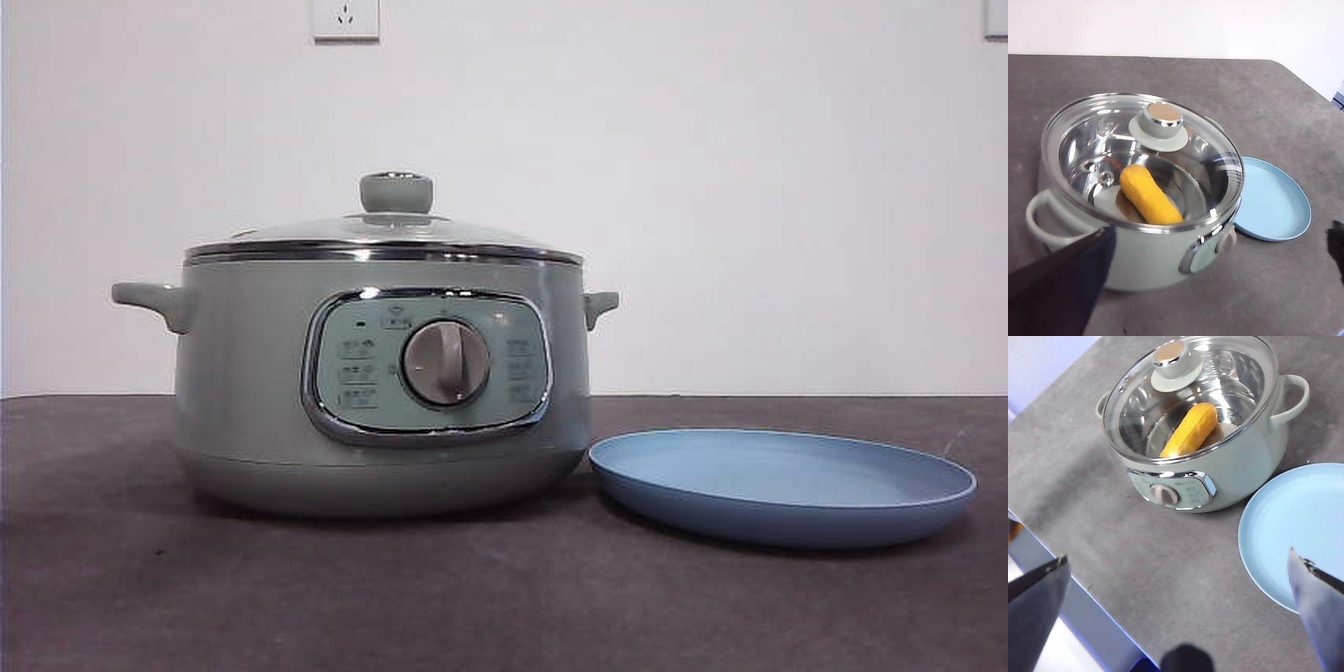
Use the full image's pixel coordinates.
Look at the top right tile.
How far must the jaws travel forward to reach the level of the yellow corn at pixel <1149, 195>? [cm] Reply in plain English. In the gripper's forward direction, the gap from the tips to the yellow corn at pixel <1149, 195> measures 25.8 centimetres.
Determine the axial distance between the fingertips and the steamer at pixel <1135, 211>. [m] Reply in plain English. The remaining forward travel before the fingers are even with the steamer at pixel <1135, 211> is 0.266 metres.
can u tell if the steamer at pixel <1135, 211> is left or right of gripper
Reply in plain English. Compared with the jaws, the steamer at pixel <1135, 211> is off to the left.
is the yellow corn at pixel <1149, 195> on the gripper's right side no
